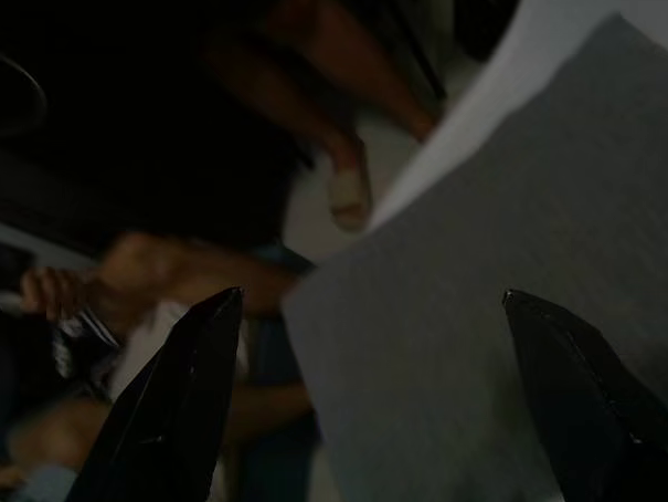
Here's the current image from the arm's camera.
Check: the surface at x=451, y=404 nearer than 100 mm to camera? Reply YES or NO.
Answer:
NO
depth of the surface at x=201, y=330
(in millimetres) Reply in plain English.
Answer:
90 mm, roughly.
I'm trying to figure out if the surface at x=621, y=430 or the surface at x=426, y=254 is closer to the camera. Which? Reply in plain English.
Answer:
The surface at x=621, y=430, by the look of it.
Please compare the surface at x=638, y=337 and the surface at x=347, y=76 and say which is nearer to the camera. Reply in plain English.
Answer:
The surface at x=638, y=337.
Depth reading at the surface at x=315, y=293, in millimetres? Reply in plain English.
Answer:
The camera is 392 mm from the surface at x=315, y=293.
